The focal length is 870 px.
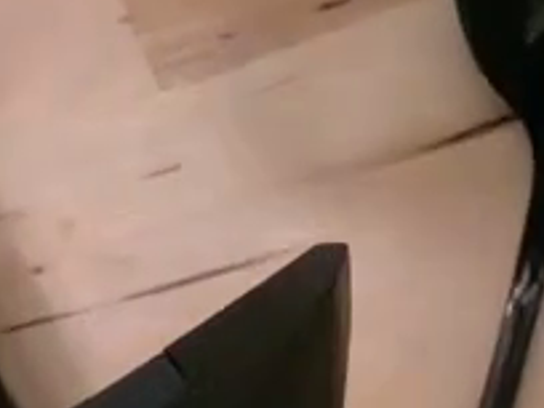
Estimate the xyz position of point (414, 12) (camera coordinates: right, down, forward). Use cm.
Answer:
(1.9, -2.5, 11.2)

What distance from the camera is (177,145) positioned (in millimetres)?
131

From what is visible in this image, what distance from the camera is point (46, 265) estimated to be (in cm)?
14.6

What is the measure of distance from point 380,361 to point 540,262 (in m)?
0.029

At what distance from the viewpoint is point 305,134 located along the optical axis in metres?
0.123

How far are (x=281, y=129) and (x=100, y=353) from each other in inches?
1.97

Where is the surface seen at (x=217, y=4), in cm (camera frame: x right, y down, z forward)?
(-0.7, -2.8, 12.1)

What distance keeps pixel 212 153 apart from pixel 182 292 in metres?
0.023

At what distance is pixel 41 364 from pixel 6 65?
49 millimetres

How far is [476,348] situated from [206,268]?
42mm

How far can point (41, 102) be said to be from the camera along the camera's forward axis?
13.6 cm

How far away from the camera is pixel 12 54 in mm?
135

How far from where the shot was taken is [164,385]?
0.234 feet

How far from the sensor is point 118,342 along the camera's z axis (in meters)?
0.146

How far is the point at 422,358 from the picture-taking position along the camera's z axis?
129 millimetres

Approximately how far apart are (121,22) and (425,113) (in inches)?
1.78

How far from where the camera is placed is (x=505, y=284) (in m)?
0.120

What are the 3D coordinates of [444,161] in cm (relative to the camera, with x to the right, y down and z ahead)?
(2.4, -0.6, 11.7)
